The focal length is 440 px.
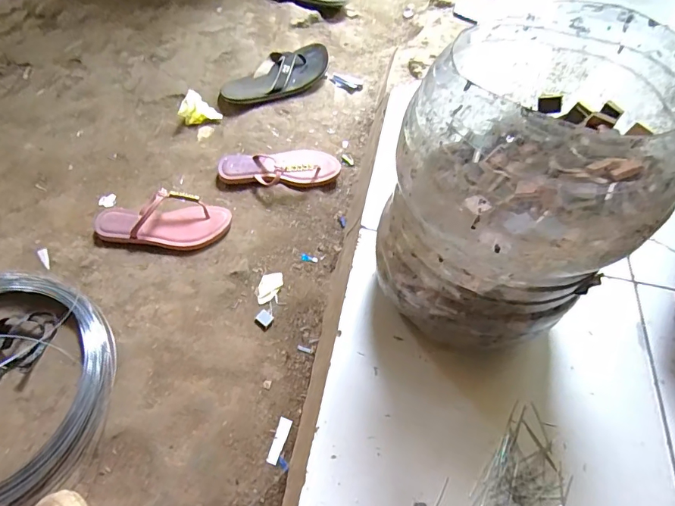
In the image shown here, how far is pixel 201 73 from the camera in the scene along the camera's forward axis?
3.097 feet

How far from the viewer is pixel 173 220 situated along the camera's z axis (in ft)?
2.416

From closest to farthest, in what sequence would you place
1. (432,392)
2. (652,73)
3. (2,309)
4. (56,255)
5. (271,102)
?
1. (652,73)
2. (432,392)
3. (2,309)
4. (56,255)
5. (271,102)

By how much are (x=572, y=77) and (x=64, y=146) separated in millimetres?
860

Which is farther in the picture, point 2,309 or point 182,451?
point 2,309

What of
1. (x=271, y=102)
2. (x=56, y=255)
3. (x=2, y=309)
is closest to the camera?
(x=2, y=309)

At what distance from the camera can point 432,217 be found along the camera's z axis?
40.4 cm

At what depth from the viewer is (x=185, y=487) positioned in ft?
1.752

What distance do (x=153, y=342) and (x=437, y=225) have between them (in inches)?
18.20

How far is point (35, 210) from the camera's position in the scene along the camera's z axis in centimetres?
73.8

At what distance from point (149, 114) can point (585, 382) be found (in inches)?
34.60

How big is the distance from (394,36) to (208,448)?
1.022 meters

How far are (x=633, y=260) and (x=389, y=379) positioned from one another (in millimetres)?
422

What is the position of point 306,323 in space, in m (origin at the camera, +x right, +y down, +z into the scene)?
(-0.051, 0.111, 0.691)

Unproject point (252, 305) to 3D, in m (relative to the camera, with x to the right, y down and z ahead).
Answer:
(-0.137, 0.084, 0.694)

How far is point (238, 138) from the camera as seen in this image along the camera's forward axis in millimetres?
871

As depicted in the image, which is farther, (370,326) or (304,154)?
(304,154)

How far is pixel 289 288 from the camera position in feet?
2.356

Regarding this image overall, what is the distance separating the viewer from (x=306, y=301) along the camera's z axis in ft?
2.328

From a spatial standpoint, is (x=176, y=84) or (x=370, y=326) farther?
(x=176, y=84)

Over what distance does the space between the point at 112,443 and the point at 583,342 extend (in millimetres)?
630

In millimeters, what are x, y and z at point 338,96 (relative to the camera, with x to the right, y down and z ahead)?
(-1, -347, 975)

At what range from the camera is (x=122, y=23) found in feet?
3.328
